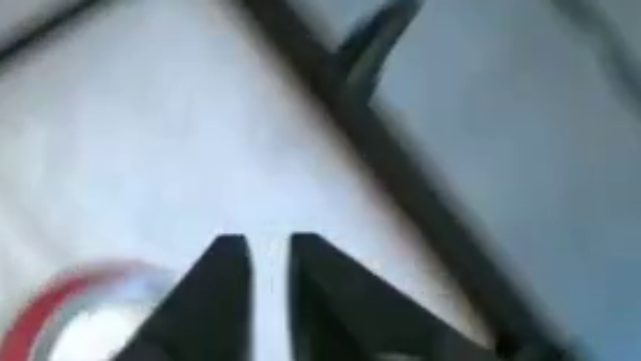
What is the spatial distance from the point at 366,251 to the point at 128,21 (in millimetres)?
155

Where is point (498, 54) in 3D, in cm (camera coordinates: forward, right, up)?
(158.2, 35.0, 25.6)

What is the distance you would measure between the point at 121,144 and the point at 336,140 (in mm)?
109

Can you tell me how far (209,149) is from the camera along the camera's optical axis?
338mm

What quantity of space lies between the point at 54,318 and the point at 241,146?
0.180 metres

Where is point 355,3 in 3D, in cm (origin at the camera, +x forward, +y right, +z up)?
(142.6, 5.9, 33.3)

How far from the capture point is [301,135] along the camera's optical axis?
14.34 inches

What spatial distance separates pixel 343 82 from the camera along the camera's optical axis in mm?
375

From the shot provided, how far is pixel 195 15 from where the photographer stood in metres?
0.350

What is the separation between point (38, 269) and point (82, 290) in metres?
0.121

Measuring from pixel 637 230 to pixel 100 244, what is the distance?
1.543 metres

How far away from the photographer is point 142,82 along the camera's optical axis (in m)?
0.329

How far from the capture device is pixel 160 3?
0.342m

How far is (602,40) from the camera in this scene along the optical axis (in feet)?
5.734

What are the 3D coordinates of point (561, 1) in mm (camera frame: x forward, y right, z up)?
(1709, 509, 390)

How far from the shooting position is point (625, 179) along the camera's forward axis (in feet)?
5.509

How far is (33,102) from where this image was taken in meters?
0.302
